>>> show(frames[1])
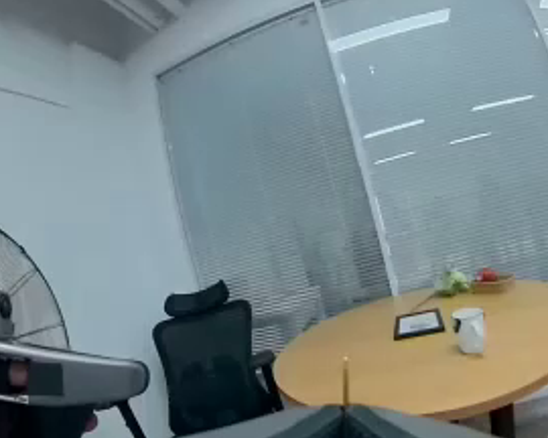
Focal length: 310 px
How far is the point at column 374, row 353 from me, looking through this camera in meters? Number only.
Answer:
0.75
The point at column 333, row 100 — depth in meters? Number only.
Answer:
1.51
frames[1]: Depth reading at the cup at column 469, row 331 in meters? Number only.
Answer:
0.54
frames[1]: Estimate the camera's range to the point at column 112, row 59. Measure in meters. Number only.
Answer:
2.01
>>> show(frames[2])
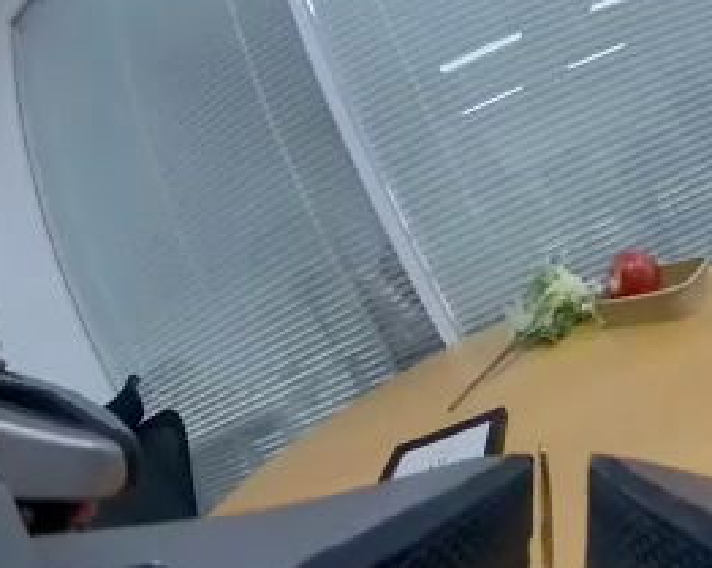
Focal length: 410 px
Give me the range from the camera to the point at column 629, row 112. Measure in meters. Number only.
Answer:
0.66
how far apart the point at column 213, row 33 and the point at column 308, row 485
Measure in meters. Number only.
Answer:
1.03
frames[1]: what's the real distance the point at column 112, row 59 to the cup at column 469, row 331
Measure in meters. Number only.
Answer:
2.53
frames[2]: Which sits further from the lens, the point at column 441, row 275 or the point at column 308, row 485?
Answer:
point at column 441, row 275
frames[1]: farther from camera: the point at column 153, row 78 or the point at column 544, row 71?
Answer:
point at column 153, row 78
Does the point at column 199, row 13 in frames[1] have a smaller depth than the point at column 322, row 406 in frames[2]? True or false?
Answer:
False.
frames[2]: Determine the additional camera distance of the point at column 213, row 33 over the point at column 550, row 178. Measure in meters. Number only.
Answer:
0.26
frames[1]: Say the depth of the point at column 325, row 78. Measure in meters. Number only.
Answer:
1.53
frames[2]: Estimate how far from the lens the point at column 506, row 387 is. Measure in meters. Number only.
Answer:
0.53
